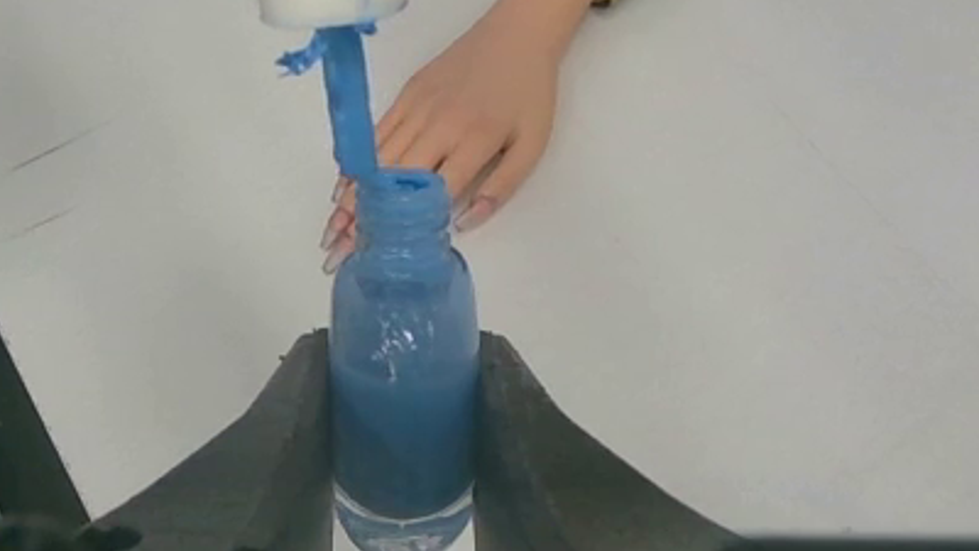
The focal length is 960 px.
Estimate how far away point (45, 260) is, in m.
0.51
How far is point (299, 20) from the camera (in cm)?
10.2
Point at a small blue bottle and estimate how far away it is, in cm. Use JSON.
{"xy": [405, 317], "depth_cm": 11.8}
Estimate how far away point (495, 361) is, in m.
0.13
